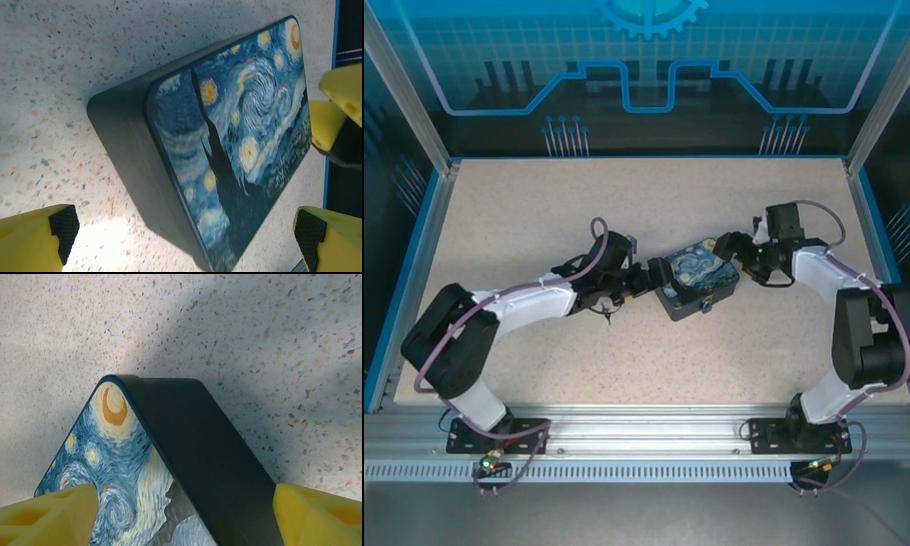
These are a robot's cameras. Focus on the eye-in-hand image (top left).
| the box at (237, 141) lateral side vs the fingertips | Right. |
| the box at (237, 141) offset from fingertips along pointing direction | 0.051 m. |
